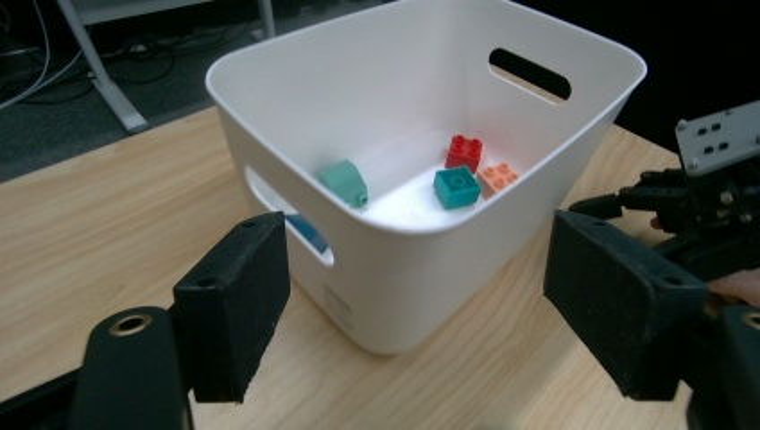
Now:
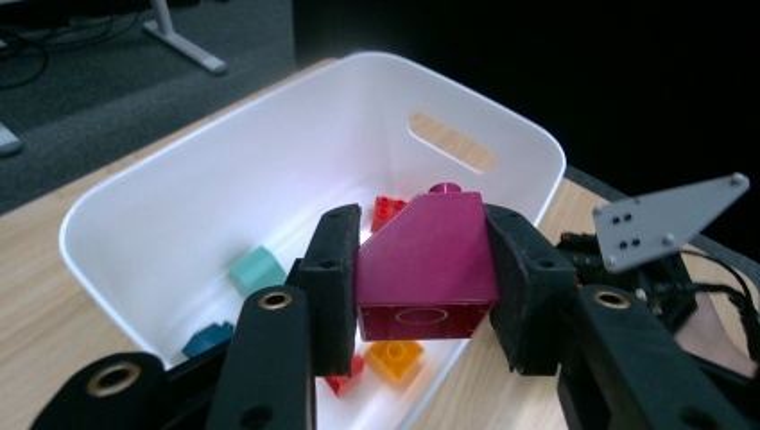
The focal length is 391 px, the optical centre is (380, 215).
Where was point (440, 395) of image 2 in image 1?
[502, 306]
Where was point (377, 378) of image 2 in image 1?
hidden
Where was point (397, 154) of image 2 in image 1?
[475, 96]
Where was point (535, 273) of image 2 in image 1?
on the gripper
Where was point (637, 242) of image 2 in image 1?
[724, 146]
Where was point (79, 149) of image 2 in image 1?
hidden
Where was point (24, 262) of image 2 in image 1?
[159, 163]
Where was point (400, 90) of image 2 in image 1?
[483, 27]
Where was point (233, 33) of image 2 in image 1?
hidden
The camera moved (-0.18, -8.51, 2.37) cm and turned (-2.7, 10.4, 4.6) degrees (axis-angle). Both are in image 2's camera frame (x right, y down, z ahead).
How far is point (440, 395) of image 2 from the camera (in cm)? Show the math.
Same point in image 1: (502, 306)
Lens distortion: small
Without the rotation = (502, 306) rotated by (2.7, -10.4, -4.6) degrees = (433, 277)
Shift in y = 277 - 395 = -118 px
Pixels from centre = 277 - 215 = 62 px
Depth = (focal length × move down - pixels from centre × move ahead) / shift = (391 × (-8.51) - 62 × 2.37) / (-118) = (-3327.41 - 146.94) / (-118) = -3474.35 / (-118) = 29.4 cm
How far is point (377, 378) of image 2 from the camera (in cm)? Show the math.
Same point in image 1: hidden, so can't triangulate
Estimated depth ≈ 28.8 cm
